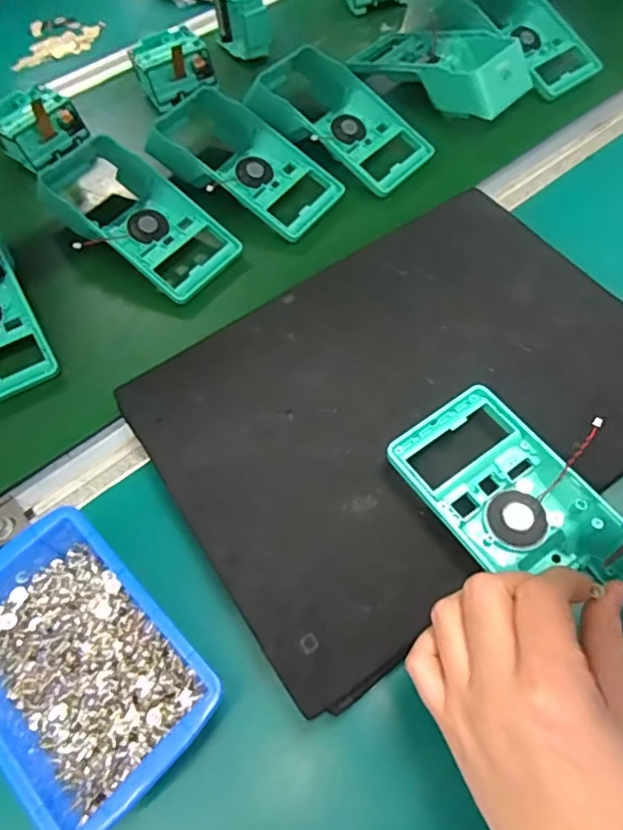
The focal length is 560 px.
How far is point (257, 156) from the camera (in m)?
0.498
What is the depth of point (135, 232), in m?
0.475
